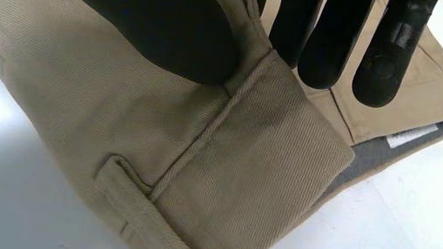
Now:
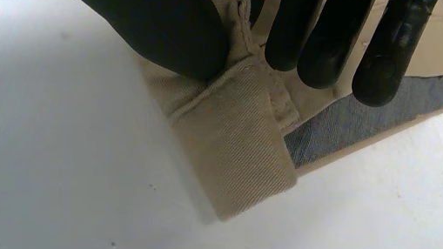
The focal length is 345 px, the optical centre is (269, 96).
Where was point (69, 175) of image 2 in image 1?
out of view
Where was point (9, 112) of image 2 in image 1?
out of view
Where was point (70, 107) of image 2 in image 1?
out of view
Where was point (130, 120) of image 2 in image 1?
[36, 187]
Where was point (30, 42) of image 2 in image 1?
out of view
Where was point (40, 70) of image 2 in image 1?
out of view
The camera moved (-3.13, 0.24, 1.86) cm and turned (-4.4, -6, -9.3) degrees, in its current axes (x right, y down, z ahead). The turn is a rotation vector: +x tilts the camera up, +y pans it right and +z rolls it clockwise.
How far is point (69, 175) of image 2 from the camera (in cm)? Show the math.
In image 1: out of view, so can't triangulate
Depth by eye ≈ 12.3 cm
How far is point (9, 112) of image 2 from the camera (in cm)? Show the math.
In image 1: out of view, so can't triangulate
Depth by eye ≈ 11.9 cm
